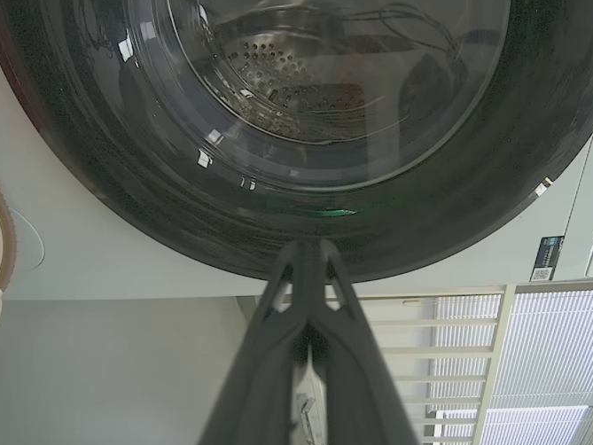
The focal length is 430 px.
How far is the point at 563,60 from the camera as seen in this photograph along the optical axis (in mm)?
308

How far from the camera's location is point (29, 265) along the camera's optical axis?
0.51 meters

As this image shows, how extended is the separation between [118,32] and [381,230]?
0.31m

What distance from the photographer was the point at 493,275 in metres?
0.47

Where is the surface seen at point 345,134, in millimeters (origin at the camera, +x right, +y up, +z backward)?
(50, 89, -428)

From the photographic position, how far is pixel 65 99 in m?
0.37

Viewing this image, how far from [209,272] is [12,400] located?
0.43 metres

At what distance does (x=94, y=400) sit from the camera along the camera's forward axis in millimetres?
882

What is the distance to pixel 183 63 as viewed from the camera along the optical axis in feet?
1.30

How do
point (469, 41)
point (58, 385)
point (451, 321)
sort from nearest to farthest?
point (469, 41) < point (58, 385) < point (451, 321)

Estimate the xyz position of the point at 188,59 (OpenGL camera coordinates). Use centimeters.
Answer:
(-9.9, 15.1, -39.6)

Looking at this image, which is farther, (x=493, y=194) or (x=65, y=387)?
(x=65, y=387)

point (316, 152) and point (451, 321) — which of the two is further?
point (451, 321)

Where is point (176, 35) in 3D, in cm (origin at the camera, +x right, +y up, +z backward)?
(-10.7, 16.9, -38.5)

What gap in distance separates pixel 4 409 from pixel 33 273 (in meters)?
0.28

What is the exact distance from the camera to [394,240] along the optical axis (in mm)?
429

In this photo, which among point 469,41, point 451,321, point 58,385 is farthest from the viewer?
point 451,321

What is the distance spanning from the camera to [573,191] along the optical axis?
16.47 inches

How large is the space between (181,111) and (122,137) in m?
0.06

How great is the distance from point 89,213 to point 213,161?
0.14m

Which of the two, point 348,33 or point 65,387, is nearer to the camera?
point 348,33

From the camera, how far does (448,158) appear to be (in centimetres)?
39.8

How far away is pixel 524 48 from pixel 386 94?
0.12 metres
